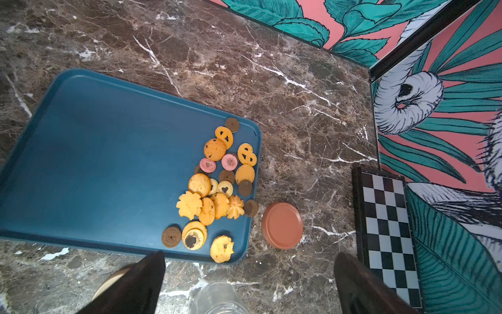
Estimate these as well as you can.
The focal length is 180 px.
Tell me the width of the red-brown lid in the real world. 3.4 in.
